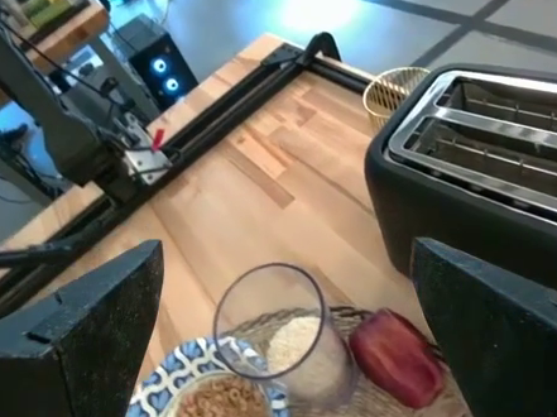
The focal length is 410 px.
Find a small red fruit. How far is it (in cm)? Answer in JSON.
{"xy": [399, 364], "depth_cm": 32.9}
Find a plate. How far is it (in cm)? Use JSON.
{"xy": [193, 363], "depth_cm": 42.9}
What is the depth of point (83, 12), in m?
1.576
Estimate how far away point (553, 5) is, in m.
1.716
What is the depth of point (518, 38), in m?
1.690
